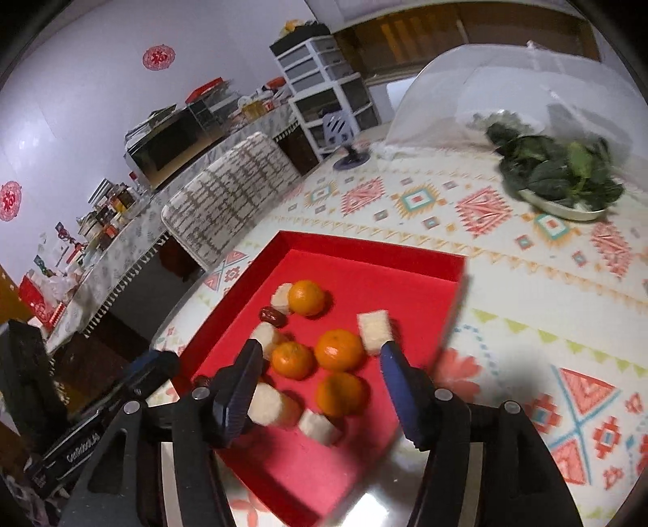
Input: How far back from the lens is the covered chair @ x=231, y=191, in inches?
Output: Approx. 23.6 in
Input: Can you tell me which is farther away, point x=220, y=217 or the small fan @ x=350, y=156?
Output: Point x=220, y=217
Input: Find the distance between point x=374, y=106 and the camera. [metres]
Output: Approx. 1.248 m
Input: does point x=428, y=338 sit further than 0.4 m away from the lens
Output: No
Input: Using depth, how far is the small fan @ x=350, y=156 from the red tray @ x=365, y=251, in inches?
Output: Approx. 13.2 in
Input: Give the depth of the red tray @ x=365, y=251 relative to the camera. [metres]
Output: Approx. 0.249 m
